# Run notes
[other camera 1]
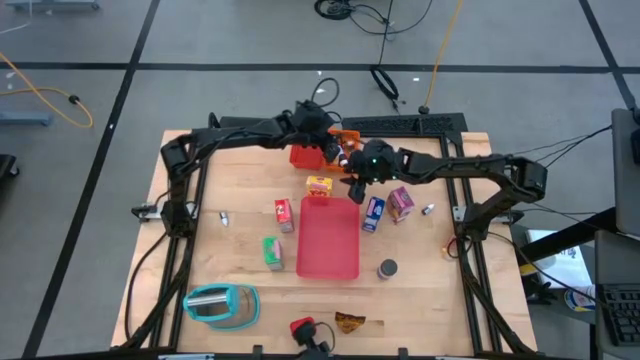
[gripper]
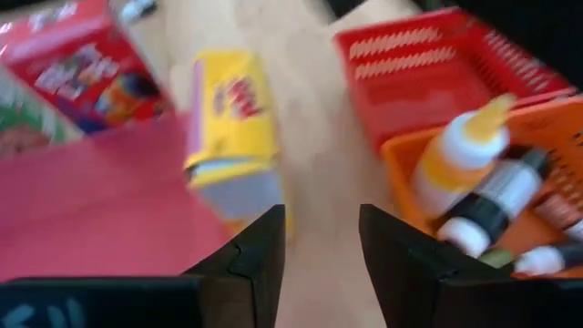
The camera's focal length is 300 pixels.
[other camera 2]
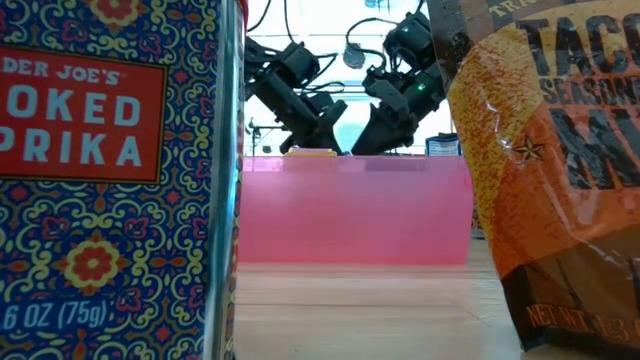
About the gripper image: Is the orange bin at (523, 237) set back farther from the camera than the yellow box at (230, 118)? yes
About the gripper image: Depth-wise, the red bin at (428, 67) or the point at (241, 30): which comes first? red bin at (428, 67)
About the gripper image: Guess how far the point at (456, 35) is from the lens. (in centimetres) 27.6
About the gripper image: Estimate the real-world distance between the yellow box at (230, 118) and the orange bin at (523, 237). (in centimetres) 22.3
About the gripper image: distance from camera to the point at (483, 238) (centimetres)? 18.5
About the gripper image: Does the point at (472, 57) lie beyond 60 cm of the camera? no
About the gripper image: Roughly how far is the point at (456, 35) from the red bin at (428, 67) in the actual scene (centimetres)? 3.6
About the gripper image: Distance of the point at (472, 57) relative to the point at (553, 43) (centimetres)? 20.7
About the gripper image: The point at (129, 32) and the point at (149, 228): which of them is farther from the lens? point at (129, 32)
